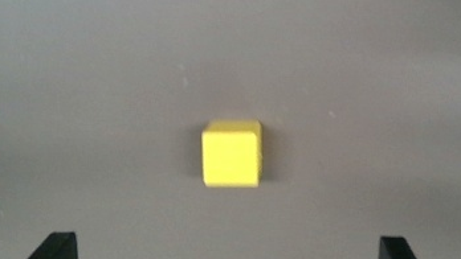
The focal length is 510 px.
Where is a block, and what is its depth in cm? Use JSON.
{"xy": [232, 156], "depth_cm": 46.5}
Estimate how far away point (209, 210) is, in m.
0.526
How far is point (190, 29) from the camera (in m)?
0.504
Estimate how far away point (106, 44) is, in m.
0.512
